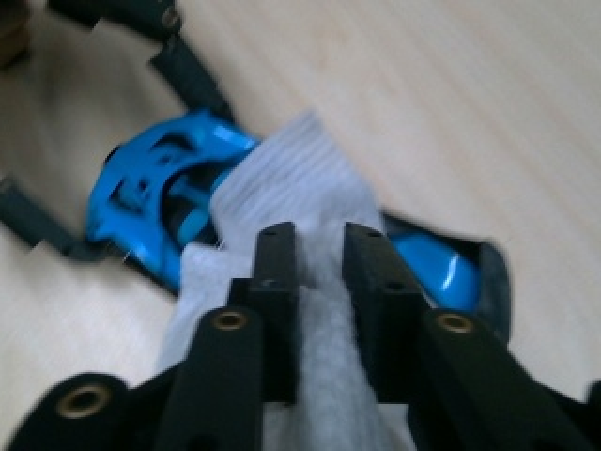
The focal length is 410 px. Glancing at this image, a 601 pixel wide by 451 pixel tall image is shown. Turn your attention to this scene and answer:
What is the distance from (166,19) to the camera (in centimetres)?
14.4

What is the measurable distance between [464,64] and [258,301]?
18.5 centimetres

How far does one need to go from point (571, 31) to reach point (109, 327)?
26.3 cm

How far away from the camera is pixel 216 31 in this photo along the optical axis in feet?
0.66

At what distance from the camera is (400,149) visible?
0.18 m

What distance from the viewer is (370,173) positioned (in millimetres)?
177

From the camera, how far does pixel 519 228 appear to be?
0.17 m

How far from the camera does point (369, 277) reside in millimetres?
77

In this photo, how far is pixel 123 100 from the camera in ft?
0.60

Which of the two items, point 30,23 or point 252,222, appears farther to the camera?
point 30,23

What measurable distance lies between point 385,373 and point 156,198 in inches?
3.90

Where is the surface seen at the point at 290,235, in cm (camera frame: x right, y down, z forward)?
(-0.2, 0.2, 9.4)

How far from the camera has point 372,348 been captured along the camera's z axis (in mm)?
72

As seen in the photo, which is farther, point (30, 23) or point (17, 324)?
point (30, 23)

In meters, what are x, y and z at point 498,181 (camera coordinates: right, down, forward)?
(0.085, -0.019, 0.181)

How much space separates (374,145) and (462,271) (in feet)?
0.28

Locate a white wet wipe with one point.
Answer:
(293, 205)
